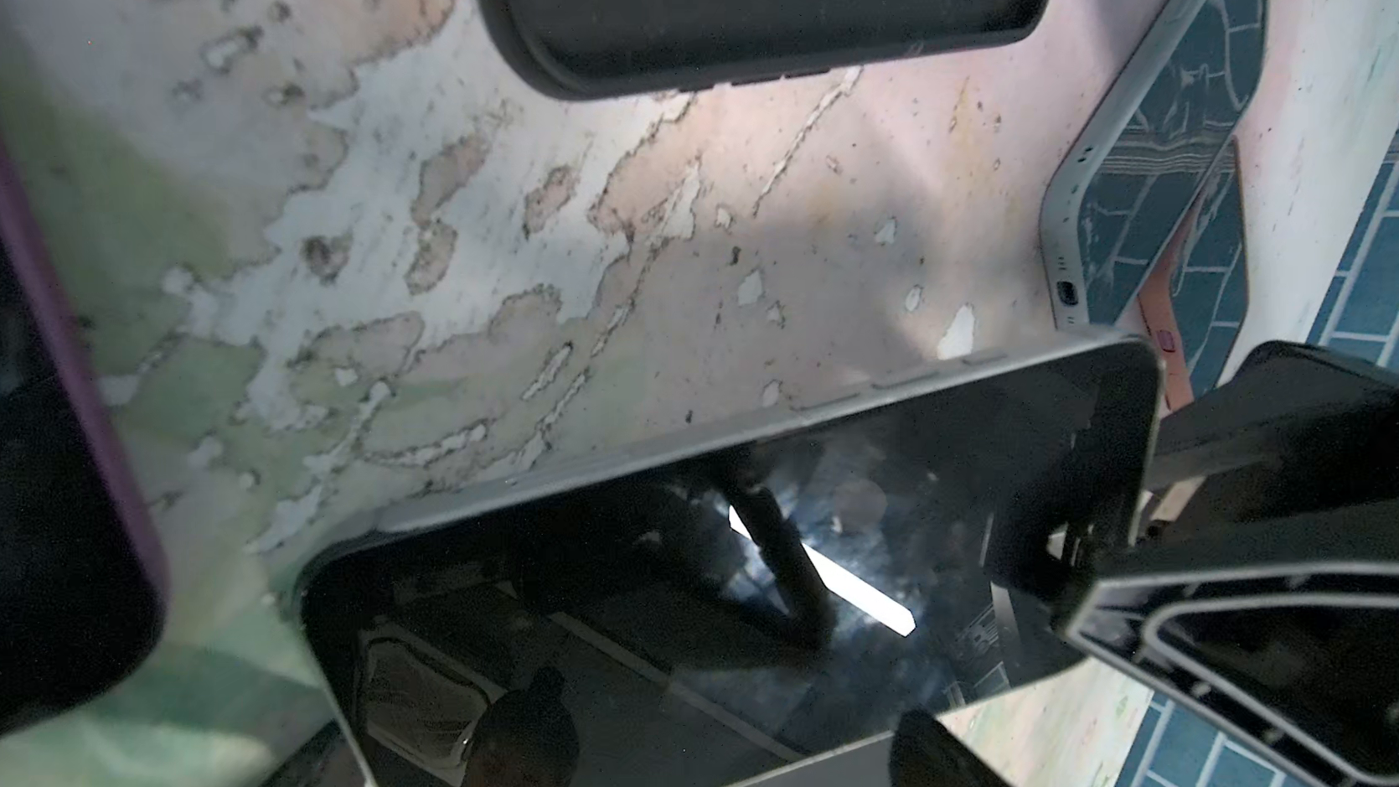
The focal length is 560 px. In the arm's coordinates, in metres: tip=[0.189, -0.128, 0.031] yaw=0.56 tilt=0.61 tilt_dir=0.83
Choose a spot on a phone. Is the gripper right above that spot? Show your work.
Phone: at (1127, 179)
Where the gripper would land: (593, 707)
Offset right in the picture ≈ 0.211 m
Offset up in the picture ≈ 0.090 m
Picture right, in the arm's axes = (cos(yaw), sin(yaw)) = (cos(0.56), sin(0.56)) = (0.847, 0.531)
Picture up, in the arm's axes = (-sin(yaw), cos(yaw)) = (-0.531, 0.847)
Move = offset right × picture right + offset up × picture up = 0.211 × (0.847, 0.531) + 0.090 × (-0.531, 0.847) = (0.131, 0.188) m
Goal = tip + move = (0.189, -0.128) + (0.131, 0.188) = (0.320, 0.060) m
Distance to move = √(0.131² + 0.188²) = 0.229 m
Lined up (within 0.02 m)? 0.229 ≥ 0.02, so no
